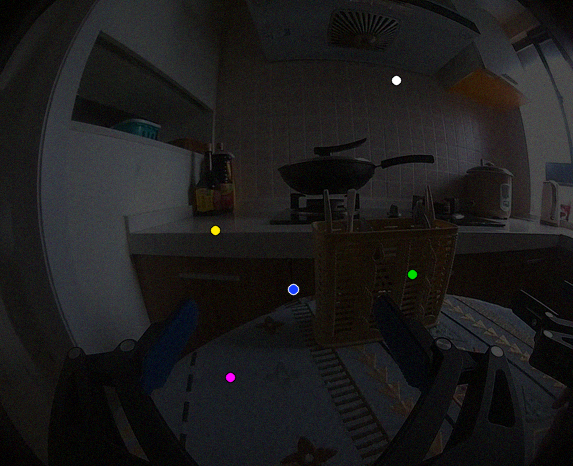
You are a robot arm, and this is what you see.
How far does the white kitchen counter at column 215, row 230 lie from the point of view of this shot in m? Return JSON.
{"value_m": 0.450}
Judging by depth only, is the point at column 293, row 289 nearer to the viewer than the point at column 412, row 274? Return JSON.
{"value": false}
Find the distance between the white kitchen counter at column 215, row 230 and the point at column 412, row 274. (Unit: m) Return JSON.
{"value_m": 0.377}
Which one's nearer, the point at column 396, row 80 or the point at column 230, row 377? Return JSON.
{"value": "point at column 230, row 377"}
